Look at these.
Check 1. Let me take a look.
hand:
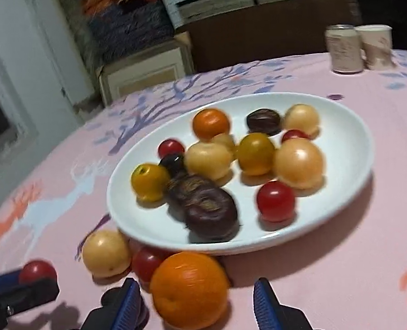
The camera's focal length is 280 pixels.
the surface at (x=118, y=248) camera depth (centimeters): 20
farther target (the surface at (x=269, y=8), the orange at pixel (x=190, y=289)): surface at (x=269, y=8)
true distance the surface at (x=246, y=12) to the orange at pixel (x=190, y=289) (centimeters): 139
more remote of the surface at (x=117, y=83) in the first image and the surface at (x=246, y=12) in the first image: surface at (x=117, y=83) in the first image
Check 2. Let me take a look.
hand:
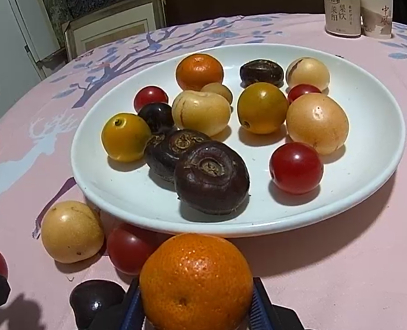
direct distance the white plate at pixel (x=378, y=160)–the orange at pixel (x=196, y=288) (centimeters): 13
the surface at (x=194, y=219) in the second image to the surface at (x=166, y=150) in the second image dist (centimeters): 5
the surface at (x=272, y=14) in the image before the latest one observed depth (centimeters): 119
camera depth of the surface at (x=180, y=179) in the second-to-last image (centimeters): 24
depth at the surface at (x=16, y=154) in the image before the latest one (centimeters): 124
